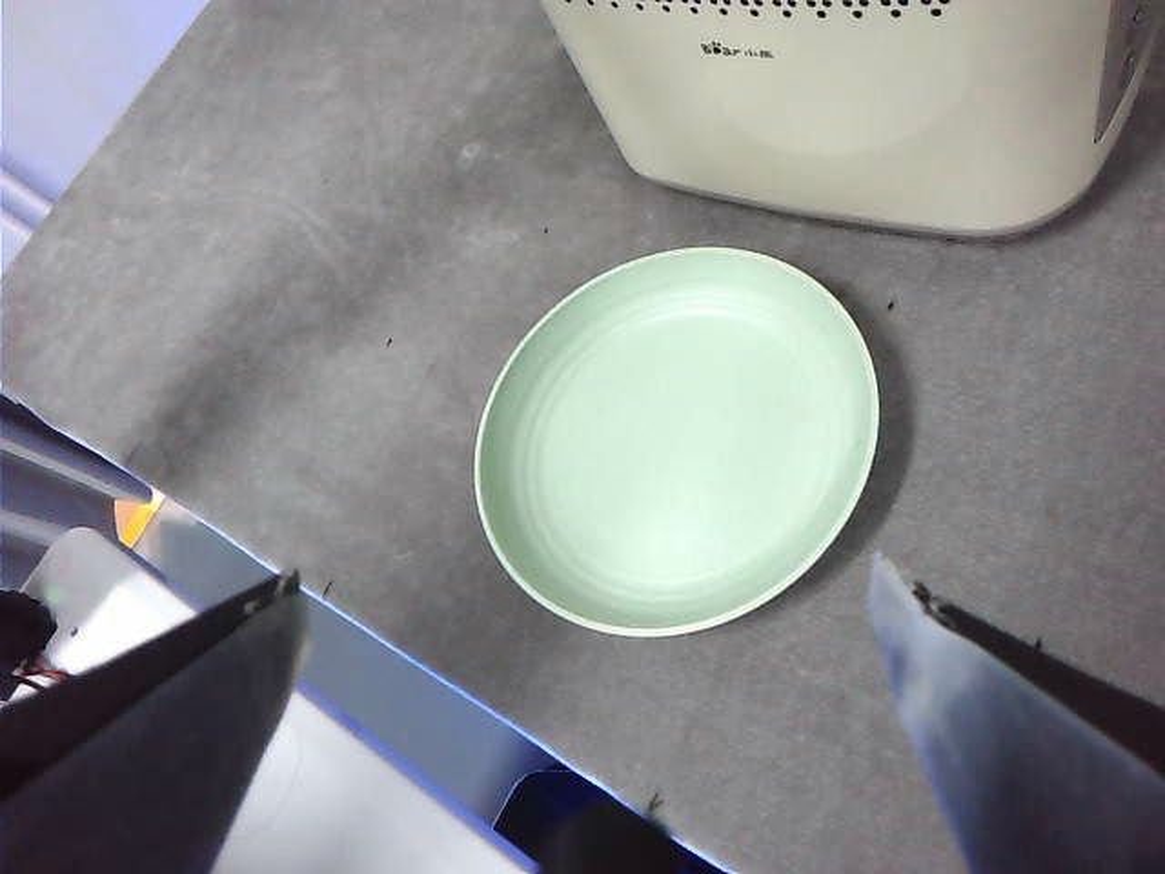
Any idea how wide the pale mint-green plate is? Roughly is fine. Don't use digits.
twenty centimetres
